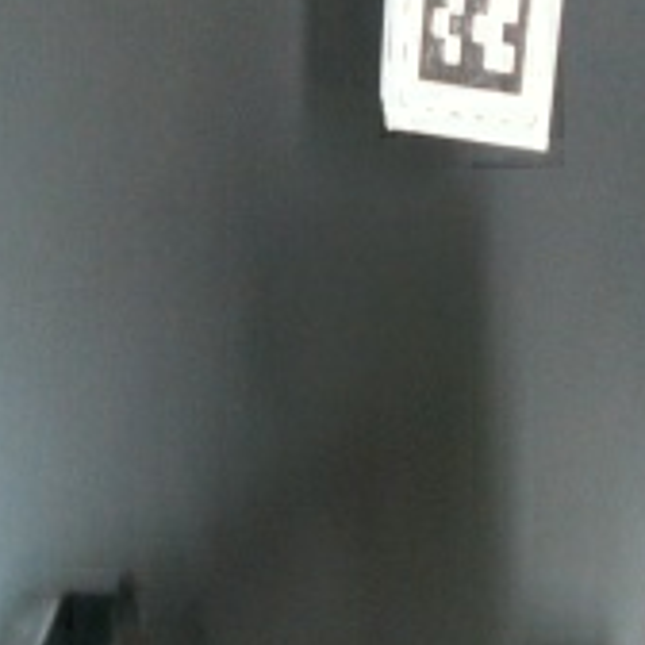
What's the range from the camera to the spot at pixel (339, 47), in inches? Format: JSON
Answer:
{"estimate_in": 5.6}
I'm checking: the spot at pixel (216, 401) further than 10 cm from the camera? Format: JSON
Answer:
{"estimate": true}
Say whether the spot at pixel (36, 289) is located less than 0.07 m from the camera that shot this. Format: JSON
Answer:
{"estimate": false}
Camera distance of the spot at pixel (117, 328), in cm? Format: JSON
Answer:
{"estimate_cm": 15.7}
